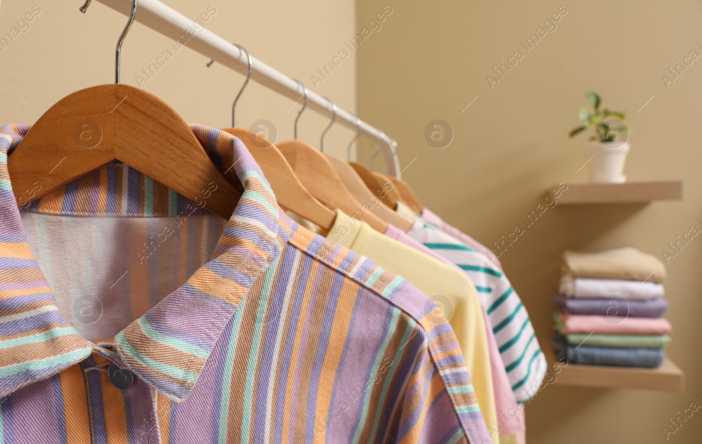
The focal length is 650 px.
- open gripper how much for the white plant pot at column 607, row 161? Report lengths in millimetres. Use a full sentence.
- The white plant pot at column 607, row 161 has a width of 81 mm.
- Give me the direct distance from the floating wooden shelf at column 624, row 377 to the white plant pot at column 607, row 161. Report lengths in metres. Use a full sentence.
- The Euclidean distance from the floating wooden shelf at column 624, row 377 to the white plant pot at column 607, row 161 measures 0.444 m.
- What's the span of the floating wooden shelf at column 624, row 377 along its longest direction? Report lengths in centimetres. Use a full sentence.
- The longest visible dimension of the floating wooden shelf at column 624, row 377 is 25.9 cm.
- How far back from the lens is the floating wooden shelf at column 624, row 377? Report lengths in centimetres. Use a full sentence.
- The floating wooden shelf at column 624, row 377 appears at a camera distance of 131.1 cm.
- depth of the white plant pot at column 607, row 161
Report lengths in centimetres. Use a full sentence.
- From where the picture was taken, the white plant pot at column 607, row 161 is about 138.3 cm away.
